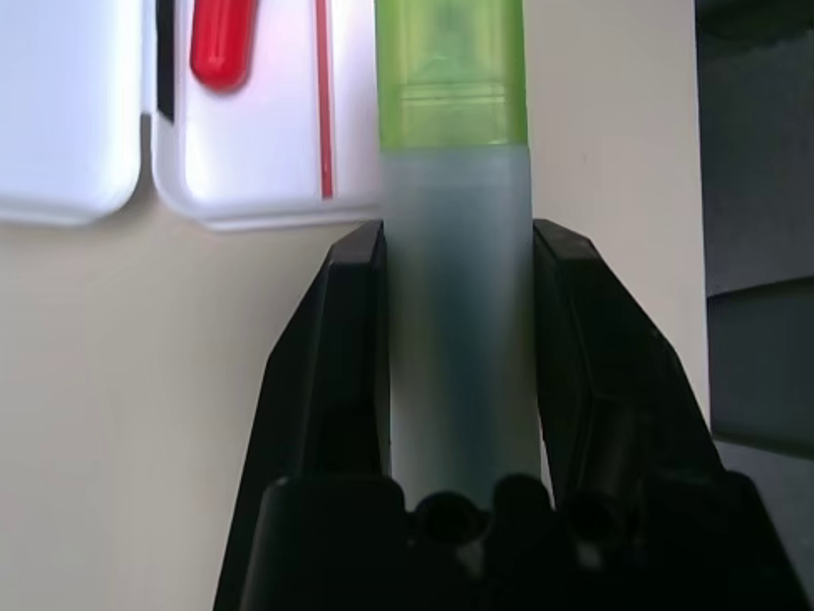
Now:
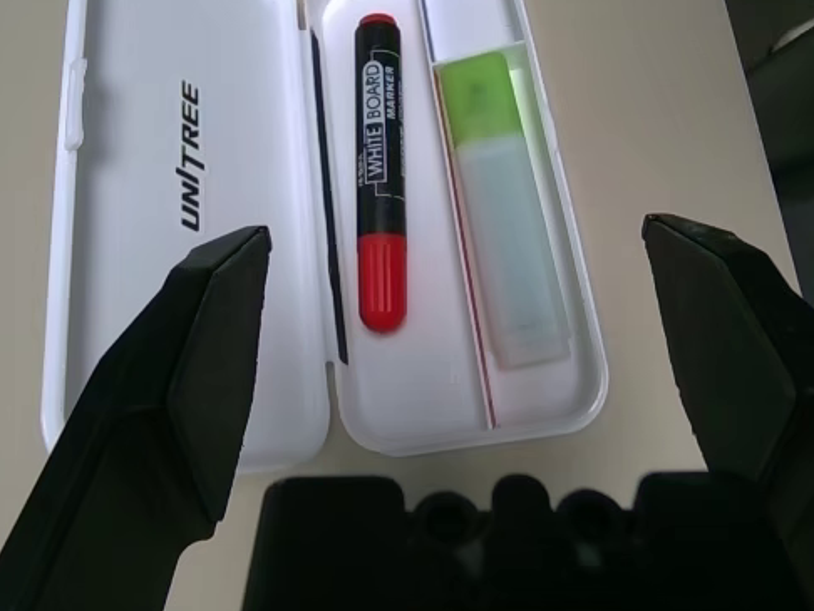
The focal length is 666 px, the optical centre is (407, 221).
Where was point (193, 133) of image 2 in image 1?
out of view
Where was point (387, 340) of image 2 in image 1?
[222, 100]
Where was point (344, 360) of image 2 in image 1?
[167, 115]
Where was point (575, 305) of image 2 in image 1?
hidden
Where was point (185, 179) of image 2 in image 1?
out of view
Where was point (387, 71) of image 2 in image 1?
out of view
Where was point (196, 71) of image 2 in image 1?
out of view
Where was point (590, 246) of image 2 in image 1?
hidden
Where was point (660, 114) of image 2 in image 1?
out of view
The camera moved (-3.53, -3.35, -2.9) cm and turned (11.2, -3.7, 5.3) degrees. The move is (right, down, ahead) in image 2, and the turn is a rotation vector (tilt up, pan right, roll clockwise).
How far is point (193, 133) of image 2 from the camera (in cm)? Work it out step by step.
Match in image 1: out of view, so can't triangulate
Estimated depth: about 21.9 cm
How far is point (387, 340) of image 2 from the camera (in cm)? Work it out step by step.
Match in image 1: (222, 100)
Lens distortion: small
Without the rotation = (222, 100) rotated by (-11.2, 3.7, -5.3) degrees = (266, 247)
Disparity in x = 266 - 387 = -121 px
Pixels from centre = 266 - 407 = -141 px
Depth = (focal length * move right - pixels from centre * move ahead) / disparity = (666 * (-3.53) - (-141) * (-2.9)) / (-121) = (-2350.98 - 408.9) / (-121) = -2759.88 / (-121) = 22.8 cm
